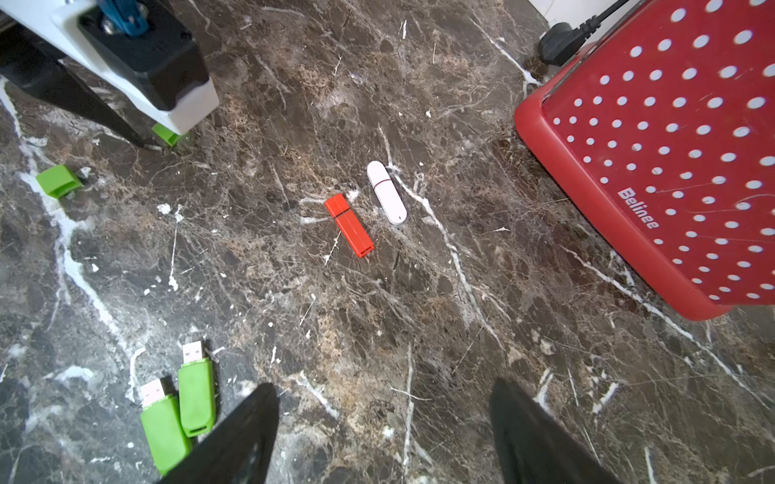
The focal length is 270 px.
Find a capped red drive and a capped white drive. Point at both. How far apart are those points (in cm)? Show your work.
Capped red drive: at (348, 224), depth ≈ 23.4 cm
Capped white drive: at (386, 193), depth ≈ 24.7 cm
Gap in the image plane ≈ 4.2 cm
Depth gap = 24.7 − 23.4 = 1.3 cm
Straight-line distance = √(gap in the image plane² + depth gap²) = √(4.2² + 1.3²) = 4.4 cm
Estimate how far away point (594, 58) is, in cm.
21.7
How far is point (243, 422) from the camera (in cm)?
7.3
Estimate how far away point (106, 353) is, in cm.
18.5
